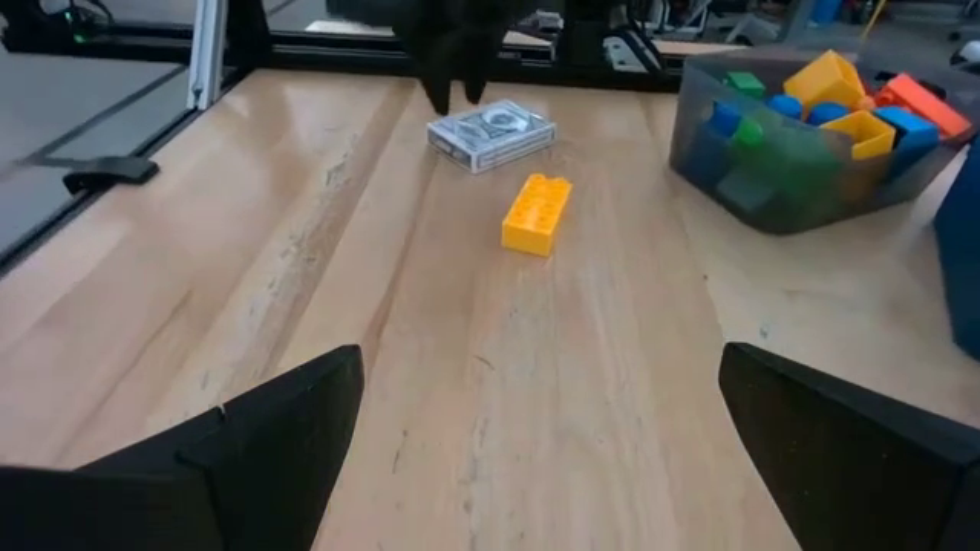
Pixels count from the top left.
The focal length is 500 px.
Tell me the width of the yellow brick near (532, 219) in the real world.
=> 34 millimetres
